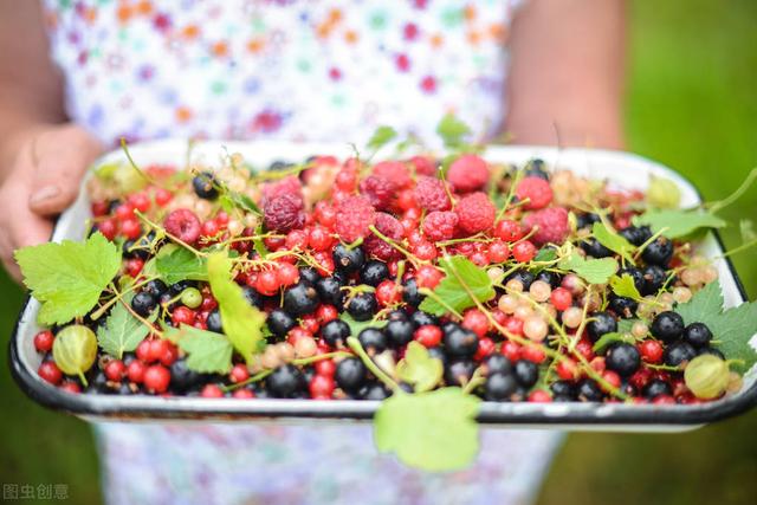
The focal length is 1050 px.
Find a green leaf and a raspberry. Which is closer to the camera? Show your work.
Green leaf: at (234, 308), depth ≈ 48.3 cm
Raspberry: at (548, 225), depth ≈ 54.6 cm
Compare the depths: 48.3 < 54.6
Closer to the camera: green leaf
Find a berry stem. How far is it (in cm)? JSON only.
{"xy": [371, 364], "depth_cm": 48.1}
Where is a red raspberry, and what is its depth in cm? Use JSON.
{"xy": [379, 243], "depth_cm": 52.5}
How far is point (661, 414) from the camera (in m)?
0.473
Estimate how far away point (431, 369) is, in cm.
47.3
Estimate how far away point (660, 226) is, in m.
0.570
